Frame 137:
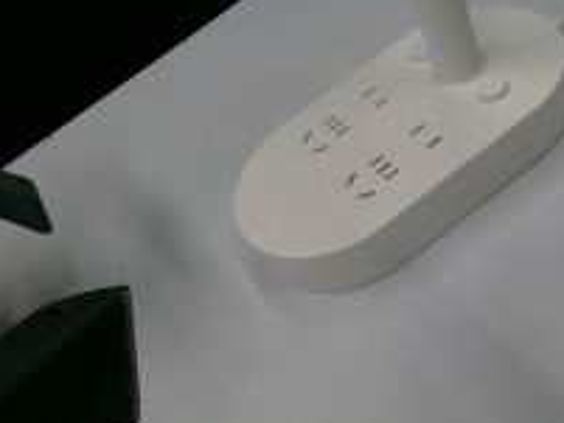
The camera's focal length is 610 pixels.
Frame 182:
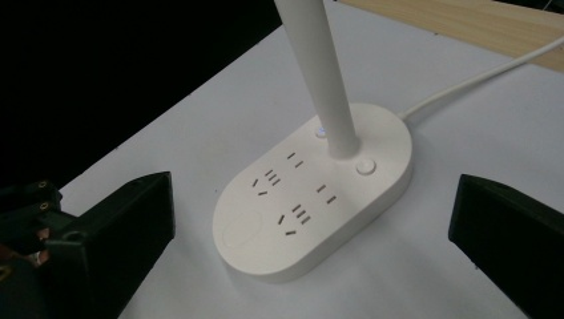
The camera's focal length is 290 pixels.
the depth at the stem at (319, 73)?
0.163 m

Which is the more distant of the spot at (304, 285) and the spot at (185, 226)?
the spot at (185, 226)

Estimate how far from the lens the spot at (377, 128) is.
0.235 m

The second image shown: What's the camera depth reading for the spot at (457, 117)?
0.249 m

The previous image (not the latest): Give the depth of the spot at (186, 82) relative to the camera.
0.462 m

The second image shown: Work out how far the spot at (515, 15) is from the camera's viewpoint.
0.308 m

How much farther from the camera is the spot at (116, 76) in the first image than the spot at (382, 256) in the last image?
0.357 m

